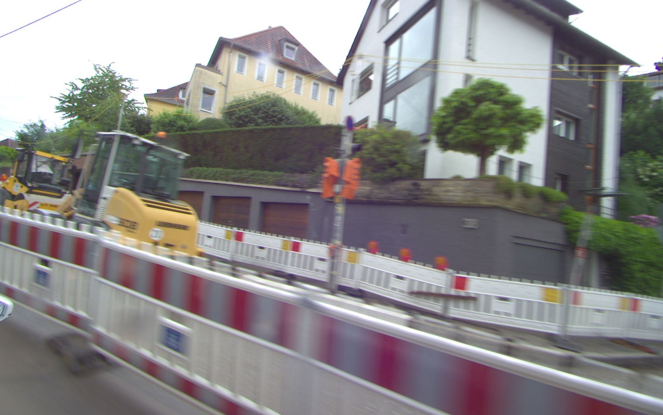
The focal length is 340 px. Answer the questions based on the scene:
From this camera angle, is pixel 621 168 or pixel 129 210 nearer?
pixel 129 210

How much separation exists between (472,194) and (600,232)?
4.22m

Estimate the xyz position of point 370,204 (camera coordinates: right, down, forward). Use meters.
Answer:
(1.11, -0.34, 10.12)

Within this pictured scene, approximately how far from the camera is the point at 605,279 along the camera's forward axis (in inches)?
433

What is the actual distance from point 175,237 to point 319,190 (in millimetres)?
6026

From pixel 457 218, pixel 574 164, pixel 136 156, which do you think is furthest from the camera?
pixel 574 164

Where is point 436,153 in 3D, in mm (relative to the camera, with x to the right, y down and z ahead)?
(3682, -2159, 12081)

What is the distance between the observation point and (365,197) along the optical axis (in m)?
10.4

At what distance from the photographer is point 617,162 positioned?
15904 mm

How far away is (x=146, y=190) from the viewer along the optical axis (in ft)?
20.7

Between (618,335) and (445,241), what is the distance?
13.5 feet

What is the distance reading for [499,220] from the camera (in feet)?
27.4

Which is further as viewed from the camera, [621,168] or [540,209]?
[621,168]

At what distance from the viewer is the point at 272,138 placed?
12.6m

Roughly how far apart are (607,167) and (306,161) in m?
14.0

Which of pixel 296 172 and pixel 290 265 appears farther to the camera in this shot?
pixel 296 172

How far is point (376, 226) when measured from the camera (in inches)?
389

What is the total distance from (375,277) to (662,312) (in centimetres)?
686

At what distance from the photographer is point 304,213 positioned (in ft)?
37.6

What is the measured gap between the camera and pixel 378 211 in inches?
392

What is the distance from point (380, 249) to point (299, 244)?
2289mm

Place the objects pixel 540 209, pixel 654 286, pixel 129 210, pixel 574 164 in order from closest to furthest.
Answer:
pixel 129 210 → pixel 540 209 → pixel 654 286 → pixel 574 164

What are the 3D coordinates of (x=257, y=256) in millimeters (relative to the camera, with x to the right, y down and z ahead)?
(-2236, 1121, 10108)
